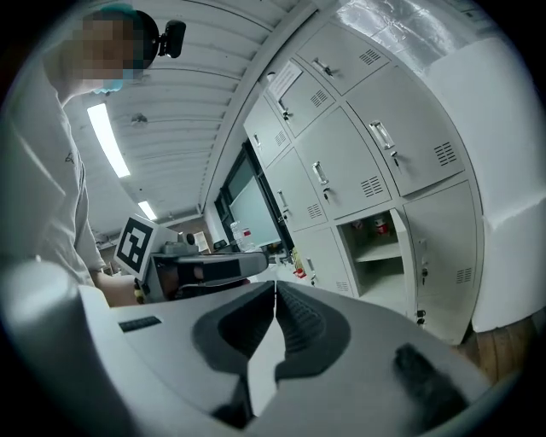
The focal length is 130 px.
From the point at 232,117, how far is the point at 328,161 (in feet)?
6.428

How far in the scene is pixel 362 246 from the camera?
66.6 cm

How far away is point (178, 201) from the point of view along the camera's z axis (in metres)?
3.347

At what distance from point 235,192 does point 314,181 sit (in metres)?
2.763

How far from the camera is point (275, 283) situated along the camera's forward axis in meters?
0.105

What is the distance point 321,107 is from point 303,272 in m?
1.352

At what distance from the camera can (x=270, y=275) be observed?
172.2 cm

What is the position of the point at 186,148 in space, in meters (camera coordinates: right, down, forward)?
(-1.616, -1.258, 1.930)

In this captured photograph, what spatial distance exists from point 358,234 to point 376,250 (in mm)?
178

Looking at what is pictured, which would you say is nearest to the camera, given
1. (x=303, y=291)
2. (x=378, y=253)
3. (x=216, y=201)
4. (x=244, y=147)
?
(x=303, y=291)

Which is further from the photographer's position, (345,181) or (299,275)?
(299,275)

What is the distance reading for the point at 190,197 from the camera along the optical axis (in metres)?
3.512

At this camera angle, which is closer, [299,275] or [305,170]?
[305,170]

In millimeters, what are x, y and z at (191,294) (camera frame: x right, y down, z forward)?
(-109, 100, 137)

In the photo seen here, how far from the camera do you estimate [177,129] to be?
4.860 ft

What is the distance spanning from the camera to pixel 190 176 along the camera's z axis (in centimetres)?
268.7

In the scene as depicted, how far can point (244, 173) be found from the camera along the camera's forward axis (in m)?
2.566
